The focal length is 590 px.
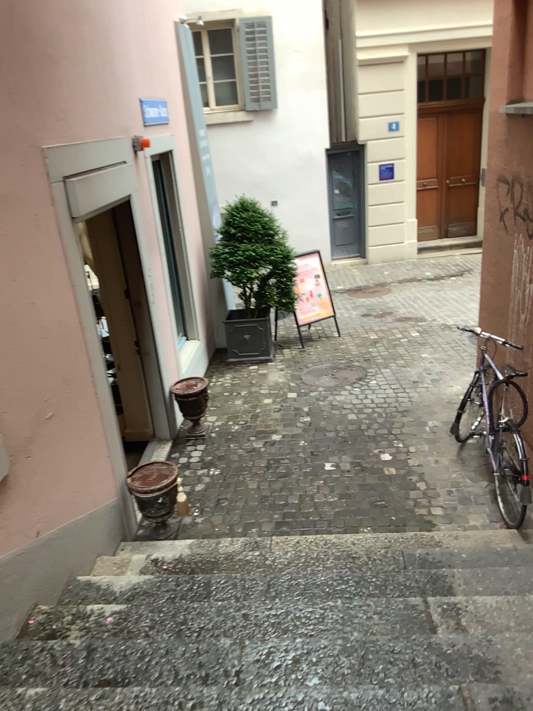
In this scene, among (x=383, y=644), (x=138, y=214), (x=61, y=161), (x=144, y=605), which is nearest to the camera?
(x=383, y=644)

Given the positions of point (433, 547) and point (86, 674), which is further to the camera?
point (433, 547)

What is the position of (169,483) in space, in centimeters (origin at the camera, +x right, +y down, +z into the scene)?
(-67, 94, 409)

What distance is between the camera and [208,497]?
4414mm

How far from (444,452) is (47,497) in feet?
10.3

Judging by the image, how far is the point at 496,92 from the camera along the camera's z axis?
426 cm

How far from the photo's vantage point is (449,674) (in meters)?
1.91

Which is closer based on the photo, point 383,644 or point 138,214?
point 383,644

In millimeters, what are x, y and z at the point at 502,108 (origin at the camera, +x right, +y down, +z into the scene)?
(1701, -1716, 4219)

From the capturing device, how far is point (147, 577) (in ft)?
9.90

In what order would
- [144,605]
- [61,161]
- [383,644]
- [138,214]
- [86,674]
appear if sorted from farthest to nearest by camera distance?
1. [138,214]
2. [61,161]
3. [144,605]
4. [383,644]
5. [86,674]

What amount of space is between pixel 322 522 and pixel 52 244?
2.43m

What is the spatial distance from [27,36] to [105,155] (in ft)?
3.20

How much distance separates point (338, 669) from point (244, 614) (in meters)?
0.62

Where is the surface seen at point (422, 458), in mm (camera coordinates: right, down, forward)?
(1250, 882, 4695)

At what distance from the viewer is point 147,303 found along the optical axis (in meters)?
4.84

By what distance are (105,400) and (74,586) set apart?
113cm

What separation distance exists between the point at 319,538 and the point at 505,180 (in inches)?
114

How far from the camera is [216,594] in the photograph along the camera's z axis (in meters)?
2.72

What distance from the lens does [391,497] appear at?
13.7 feet

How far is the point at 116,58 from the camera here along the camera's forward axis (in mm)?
4352

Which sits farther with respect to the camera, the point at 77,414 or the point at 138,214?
the point at 138,214

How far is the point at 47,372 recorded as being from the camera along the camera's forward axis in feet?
9.64
